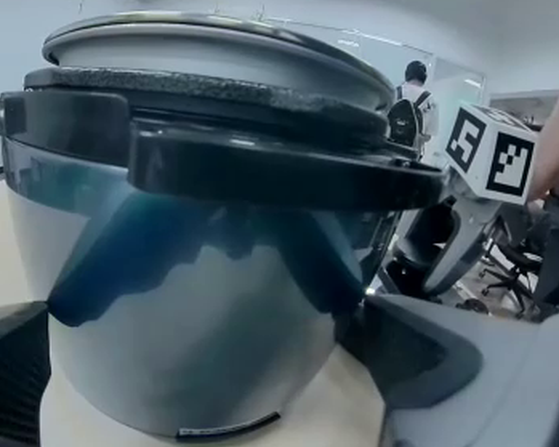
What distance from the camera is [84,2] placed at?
1627 millimetres

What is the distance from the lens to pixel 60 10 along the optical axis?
1.382 metres

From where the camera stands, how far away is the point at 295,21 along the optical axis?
9.378 feet

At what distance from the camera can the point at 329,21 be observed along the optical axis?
2835 millimetres

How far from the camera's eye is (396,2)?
260.8 centimetres

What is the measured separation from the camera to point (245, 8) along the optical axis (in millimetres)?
2789

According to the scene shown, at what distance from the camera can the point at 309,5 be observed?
2.740m

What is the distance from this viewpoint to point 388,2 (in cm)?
262.3

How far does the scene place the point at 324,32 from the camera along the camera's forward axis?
291.2 cm

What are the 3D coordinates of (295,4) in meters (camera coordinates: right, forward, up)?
(0.409, 2.737, 3.156)
